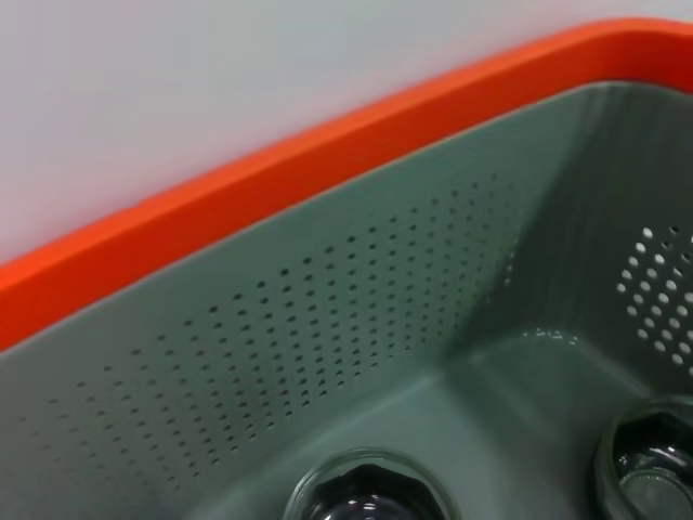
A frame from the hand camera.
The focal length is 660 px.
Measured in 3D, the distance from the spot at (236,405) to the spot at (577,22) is 214 millimeters.
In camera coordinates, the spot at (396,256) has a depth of 280 millimeters.
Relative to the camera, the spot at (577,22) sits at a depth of 270 millimeters.
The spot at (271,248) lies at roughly 235 millimeters from the camera.
